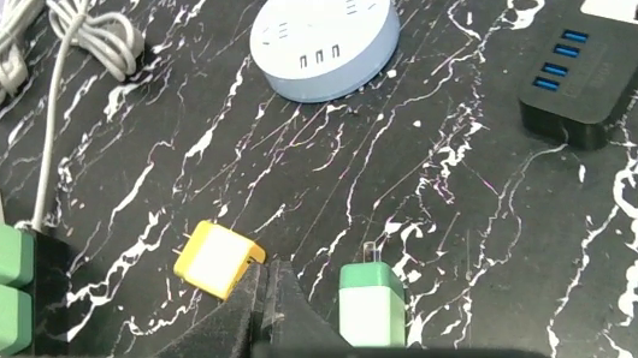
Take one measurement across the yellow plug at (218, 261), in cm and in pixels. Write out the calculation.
Actual size ≈ 4.0 cm
Edge pixels: (203, 289), (235, 233)
Apparent size = √((235 - 203)² + (289 - 233)²) = 64 px
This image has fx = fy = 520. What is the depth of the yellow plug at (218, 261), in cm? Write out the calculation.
Distance = focal length × actual size / apparent size = 520 × 4.0 / 64 = 32.5 cm
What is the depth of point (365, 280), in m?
0.266
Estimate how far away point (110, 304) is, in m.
0.381
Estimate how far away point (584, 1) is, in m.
0.287
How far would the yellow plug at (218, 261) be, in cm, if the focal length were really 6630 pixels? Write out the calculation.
Distance = focal length × actual size / apparent size = 6630 × 4.0 / 64 = 414.4 cm
